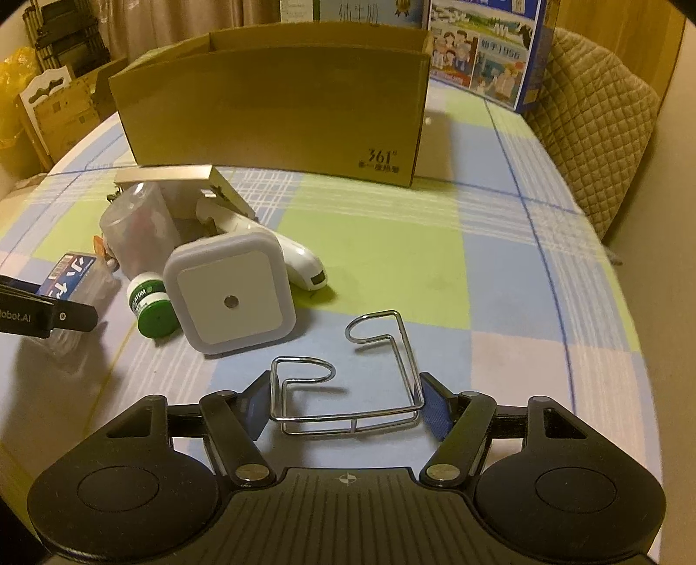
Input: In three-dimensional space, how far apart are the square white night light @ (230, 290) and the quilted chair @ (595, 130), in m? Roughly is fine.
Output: Around 0.79 m.
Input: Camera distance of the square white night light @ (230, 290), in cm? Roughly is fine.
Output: About 16 cm.
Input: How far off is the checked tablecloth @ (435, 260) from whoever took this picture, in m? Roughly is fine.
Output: 0.23 m from the camera.
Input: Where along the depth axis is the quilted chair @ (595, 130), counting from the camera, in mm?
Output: It's about 491 mm away.
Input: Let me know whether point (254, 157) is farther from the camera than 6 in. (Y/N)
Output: Y.
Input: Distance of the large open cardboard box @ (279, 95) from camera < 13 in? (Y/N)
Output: Y.
